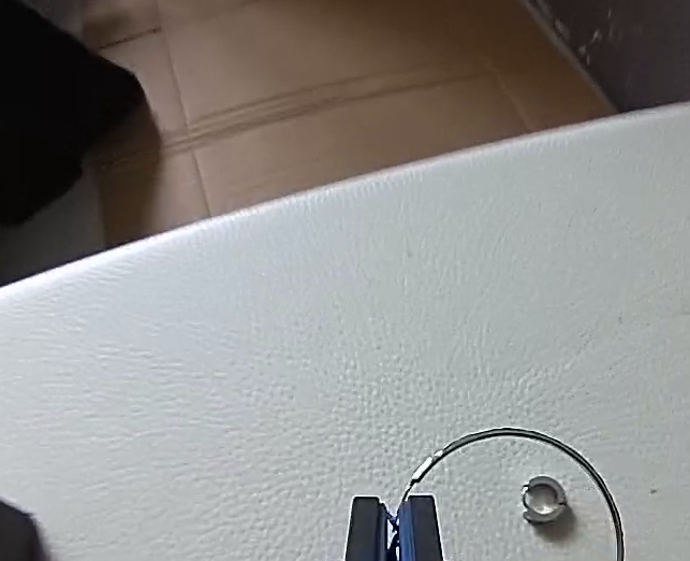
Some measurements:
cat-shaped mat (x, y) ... not in frame
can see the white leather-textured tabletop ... 1
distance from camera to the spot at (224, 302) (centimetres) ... 20
